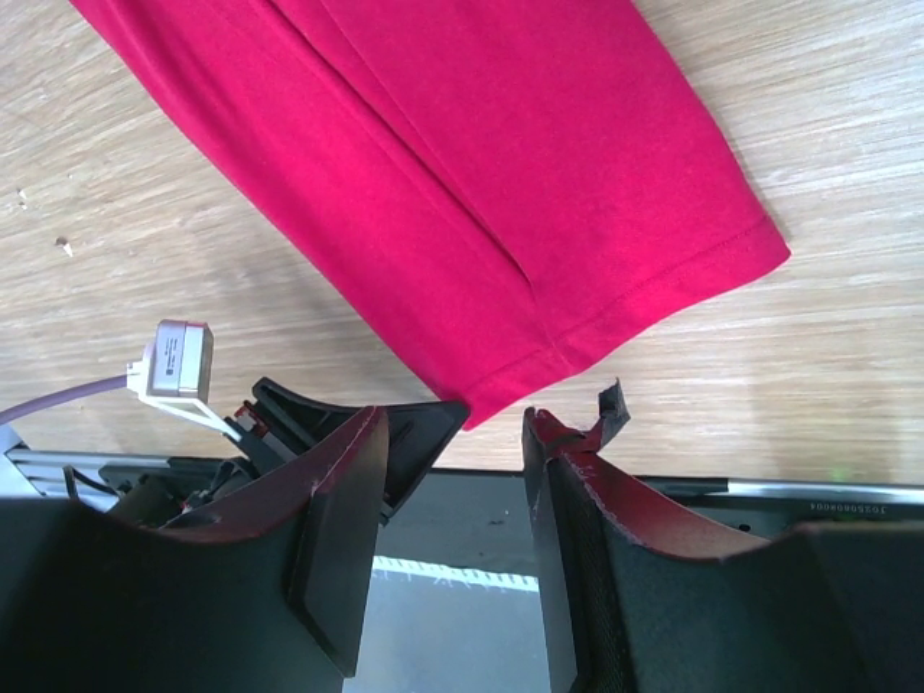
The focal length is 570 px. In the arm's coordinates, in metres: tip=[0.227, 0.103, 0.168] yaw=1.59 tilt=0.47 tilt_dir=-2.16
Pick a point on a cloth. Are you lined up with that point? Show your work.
Cloth: at (506, 173)
Where the gripper would land: (585, 212)
Gap right in the picture: about -0.040 m
Gap up in the picture: about 0.014 m
Picture right, in the arm's axes = (cos(yaw), sin(yaw)) = (cos(1.59), sin(1.59)) = (-0.019, 1.000)
Picture up, in the arm's axes = (-sin(yaw), cos(yaw)) = (-1.000, -0.019)
Move = gap right * picture right + gap up * picture up = -0.040 * (-0.019, 1.000) + 0.014 * (-1.000, -0.019) = (-0.013, -0.040) m
Goal = tip + move = (0.227, 0.103) + (-0.013, -0.040) = (0.214, 0.063) m
Distance to move = sqrt((-0.013)^2 + (-0.040)^2) = 0.042 m
Lined up (within 0.02 m)? 0.042 >= 0.02, so no
